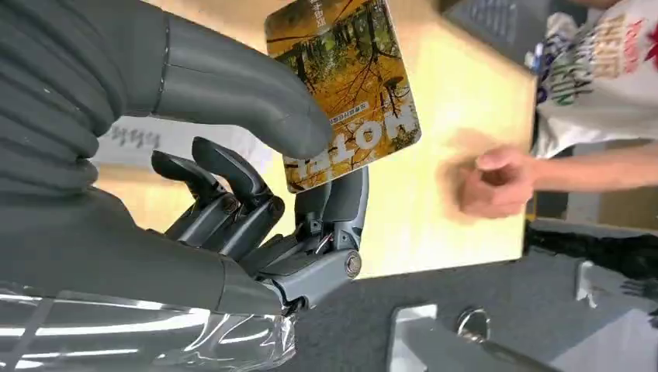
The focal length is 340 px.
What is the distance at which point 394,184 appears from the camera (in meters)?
0.355

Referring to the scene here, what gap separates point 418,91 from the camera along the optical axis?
0.371 metres

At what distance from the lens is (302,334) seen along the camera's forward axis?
48.45 inches

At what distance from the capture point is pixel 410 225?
1.219 feet

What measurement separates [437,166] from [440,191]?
3.1 cm

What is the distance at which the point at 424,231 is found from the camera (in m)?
0.388

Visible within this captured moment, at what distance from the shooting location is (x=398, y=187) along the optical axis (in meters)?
0.358

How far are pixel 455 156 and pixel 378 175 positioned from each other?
13.6cm

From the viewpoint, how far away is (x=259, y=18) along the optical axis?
10.00 inches

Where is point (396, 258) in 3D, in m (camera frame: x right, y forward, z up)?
(0.071, 0.360, -0.075)

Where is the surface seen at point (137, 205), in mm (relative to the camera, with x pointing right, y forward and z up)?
(-125, 217, -11)

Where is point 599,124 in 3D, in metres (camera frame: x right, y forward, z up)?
(0.647, 0.796, 0.154)

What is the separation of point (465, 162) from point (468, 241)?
10.4 centimetres

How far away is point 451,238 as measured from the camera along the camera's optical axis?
418 millimetres

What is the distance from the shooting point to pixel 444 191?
406 mm
